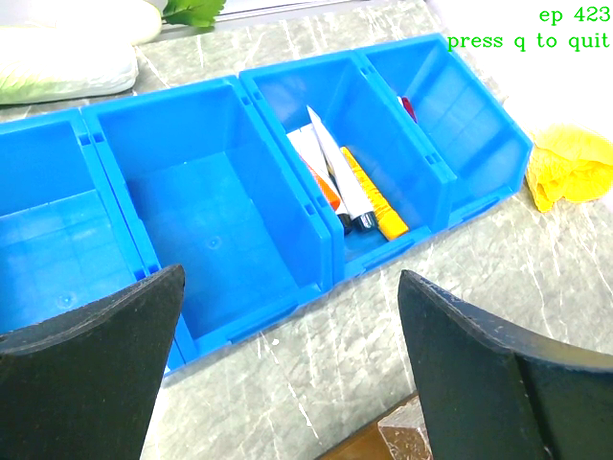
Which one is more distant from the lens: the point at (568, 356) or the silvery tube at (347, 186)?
the silvery tube at (347, 186)
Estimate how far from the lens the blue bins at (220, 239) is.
427 mm
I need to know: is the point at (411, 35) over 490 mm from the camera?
yes
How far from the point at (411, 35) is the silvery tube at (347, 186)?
414 mm
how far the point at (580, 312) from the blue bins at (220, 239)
490 mm
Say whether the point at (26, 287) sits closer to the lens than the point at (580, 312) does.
yes
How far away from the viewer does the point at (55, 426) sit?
74 mm
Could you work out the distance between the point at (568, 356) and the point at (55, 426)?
100 mm
